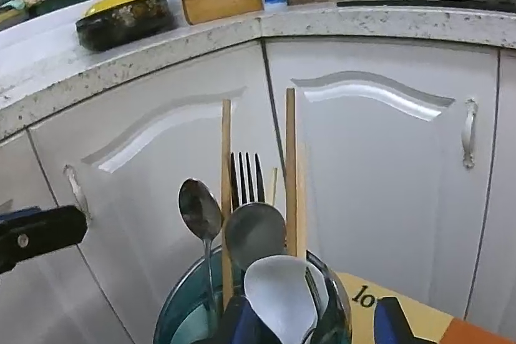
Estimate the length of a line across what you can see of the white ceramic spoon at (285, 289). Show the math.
Physical size ≈ 5.5 cm
Edge pixels: (264, 258), (313, 329)
Size in pixels = √((313 − 264)² + (329 − 258)²) = 86 px
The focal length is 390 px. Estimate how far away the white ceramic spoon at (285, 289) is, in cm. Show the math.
Distance = focal length × physical size / size in pixels = 390 × 5.5 / 86 = 24.9 cm
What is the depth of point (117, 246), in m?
0.603
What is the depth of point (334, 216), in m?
0.844
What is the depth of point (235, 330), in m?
0.102
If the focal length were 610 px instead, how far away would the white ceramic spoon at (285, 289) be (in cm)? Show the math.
Distance = focal length × physical size / size in pixels = 610 × 5.5 / 86 = 39.0 cm
